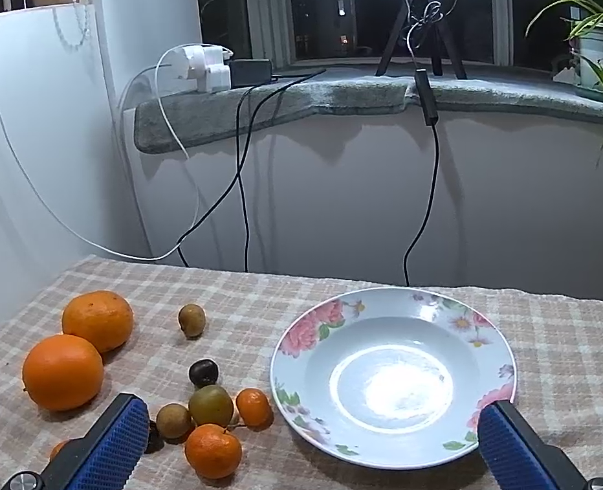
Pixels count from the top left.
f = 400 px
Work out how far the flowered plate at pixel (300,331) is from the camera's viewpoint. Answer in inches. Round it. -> Around 12in.
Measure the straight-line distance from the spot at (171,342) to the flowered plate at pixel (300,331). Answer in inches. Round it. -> Looks like 5in.
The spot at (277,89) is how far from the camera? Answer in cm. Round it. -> The spot at (277,89) sits about 50cm away.
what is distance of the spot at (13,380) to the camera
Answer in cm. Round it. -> Close to 32cm.
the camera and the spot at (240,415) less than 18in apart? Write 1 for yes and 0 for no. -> 1
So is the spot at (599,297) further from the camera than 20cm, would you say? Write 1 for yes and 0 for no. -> 1
